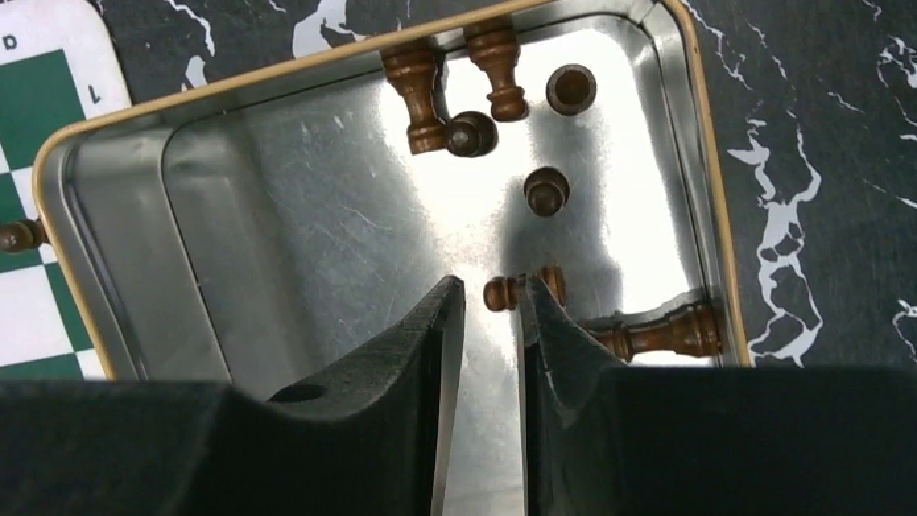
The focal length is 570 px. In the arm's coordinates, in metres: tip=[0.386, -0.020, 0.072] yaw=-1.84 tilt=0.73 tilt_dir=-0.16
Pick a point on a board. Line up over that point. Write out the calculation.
Board: at (40, 77)
Spot straight below the gripper: (508, 246)
Gap right in the image ≈ -0.172 m
Gap up in the image ≈ 0.062 m
Image right, in the arm's axes = (cos(yaw), sin(yaw)) = (cos(-1.84), sin(-1.84)) = (-0.266, -0.964)
Image up, in the arm's axes = (-sin(yaw), cos(yaw)) = (0.964, -0.266)
Move = gap right * image right + gap up * image up = -0.172 * (-0.266, -0.964) + 0.062 * (0.964, -0.266) = (0.106, 0.149) m
Target = tip + move = (0.386, -0.020) + (0.106, 0.149) = (0.492, 0.129) m
Distance to move = sqrt(0.106^2 + 0.149^2) = 0.183 m
Lined up before moving (within 0.02 m)? 0.183 >= 0.02, so no
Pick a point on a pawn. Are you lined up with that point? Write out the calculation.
Pawn: at (498, 64)
Spot straight below the gripper: (508, 246)
Gap right in the image ≈ -0.001 m
Gap up in the image ≈ 0.062 m
Image right, in the arm's axes = (cos(yaw), sin(yaw)) = (cos(-1.84), sin(-1.84)) = (-0.266, -0.964)
Image up, in the arm's axes = (-sin(yaw), cos(yaw)) = (0.964, -0.266)
Move = gap right * image right + gap up * image up = -0.001 * (-0.266, -0.964) + 0.062 * (0.964, -0.266) = (0.060, -0.016) m
Target = tip + move = (0.386, -0.020) + (0.060, -0.016) = (0.446, -0.036) m
Distance to move = sqrt(0.060^2 + (-0.016)^2) = 0.062 m
Lined up (within 0.02 m)? 0.062 >= 0.02, so no
